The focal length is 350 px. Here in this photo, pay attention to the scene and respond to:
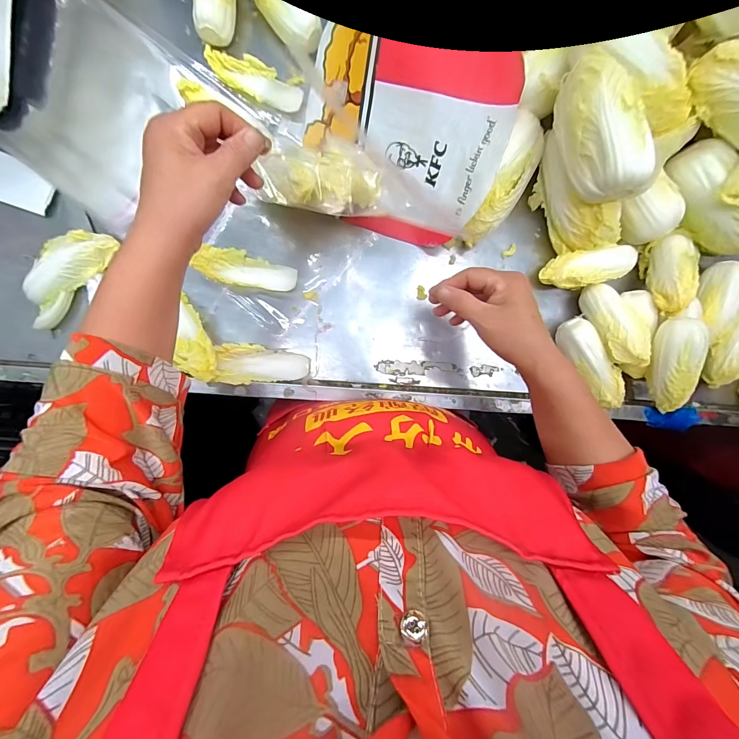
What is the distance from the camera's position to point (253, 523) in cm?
19.0

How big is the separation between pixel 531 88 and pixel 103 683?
59.8 cm

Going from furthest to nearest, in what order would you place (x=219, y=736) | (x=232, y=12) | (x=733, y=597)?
1. (x=232, y=12)
2. (x=733, y=597)
3. (x=219, y=736)

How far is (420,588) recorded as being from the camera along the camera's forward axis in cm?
16.7

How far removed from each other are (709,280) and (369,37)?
0.527 metres

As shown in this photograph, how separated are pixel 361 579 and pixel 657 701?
0.121m

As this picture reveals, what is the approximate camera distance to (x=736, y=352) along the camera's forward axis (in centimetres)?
44.6

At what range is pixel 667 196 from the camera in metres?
0.407

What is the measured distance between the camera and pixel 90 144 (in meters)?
0.491

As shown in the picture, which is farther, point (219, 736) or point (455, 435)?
point (455, 435)

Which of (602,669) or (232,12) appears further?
(232,12)

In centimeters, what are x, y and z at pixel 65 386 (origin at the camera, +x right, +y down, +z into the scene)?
(-20.6, 1.2, 23.5)

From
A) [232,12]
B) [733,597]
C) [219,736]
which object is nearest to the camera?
[219,736]

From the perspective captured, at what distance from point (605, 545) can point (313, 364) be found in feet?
1.148

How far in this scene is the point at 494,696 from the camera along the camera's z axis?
13.3cm

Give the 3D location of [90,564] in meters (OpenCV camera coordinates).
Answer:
(-0.158, 0.110, 0.196)

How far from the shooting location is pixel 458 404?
1.476 ft

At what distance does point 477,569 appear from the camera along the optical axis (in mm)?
177

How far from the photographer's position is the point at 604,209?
40.3cm

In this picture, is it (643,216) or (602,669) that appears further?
(643,216)

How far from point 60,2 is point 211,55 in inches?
8.98

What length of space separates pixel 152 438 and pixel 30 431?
7.0cm

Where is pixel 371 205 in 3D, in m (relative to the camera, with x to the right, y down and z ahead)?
(0.002, -0.191, 0.403)
